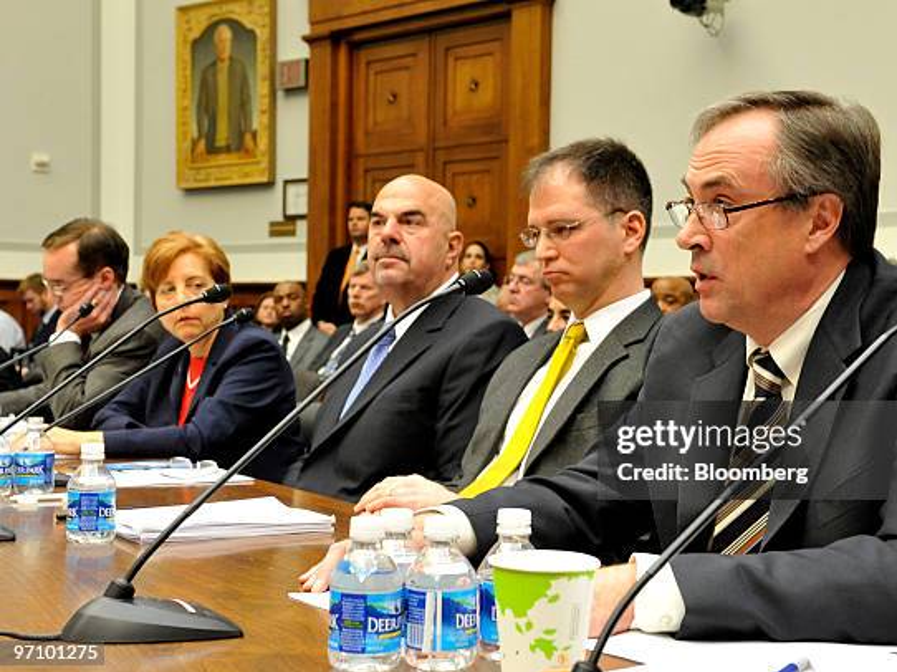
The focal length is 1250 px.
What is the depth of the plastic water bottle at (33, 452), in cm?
254.3
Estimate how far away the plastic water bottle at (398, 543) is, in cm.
138.9
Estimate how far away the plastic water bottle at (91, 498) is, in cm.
205.7
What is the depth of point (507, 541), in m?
1.379
